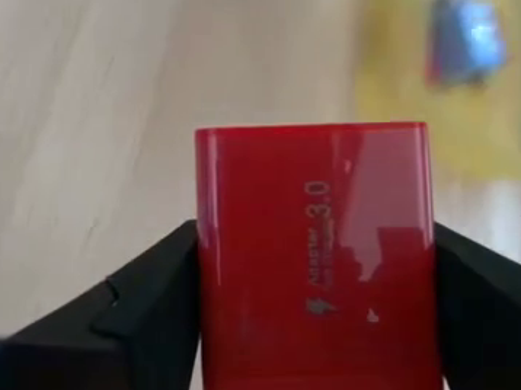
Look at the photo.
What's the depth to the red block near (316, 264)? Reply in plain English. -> Measured from the camera, the red block near (316, 264) is 8.8 cm away.
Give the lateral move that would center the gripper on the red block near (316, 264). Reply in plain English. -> Lining my fingers up with the red block near (316, 264) takes a sideways move of 0.2 cm left.
